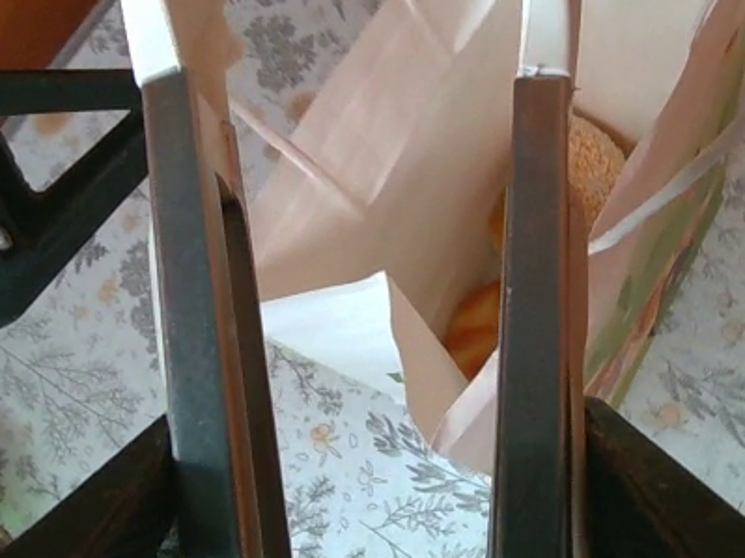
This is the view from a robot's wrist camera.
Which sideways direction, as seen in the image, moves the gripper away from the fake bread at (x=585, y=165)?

left

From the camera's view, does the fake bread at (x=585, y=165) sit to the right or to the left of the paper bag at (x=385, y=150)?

right

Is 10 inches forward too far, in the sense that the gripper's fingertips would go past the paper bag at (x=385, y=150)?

Yep

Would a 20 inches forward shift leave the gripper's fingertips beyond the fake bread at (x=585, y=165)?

Yep

